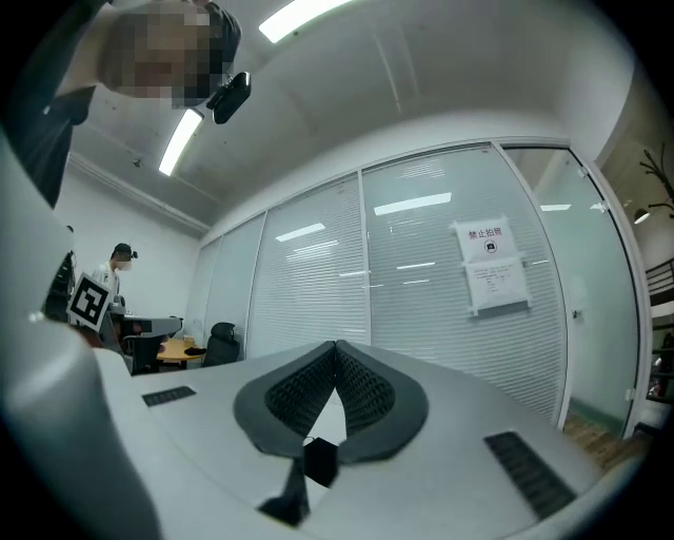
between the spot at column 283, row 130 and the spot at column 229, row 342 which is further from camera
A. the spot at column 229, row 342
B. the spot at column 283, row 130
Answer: B.
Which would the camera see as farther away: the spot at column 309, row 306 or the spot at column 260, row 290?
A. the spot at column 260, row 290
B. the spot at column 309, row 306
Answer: A.
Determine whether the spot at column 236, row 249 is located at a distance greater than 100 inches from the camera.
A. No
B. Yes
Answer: A.
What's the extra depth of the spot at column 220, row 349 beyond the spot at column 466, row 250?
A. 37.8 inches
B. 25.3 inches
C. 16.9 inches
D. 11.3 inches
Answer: C.
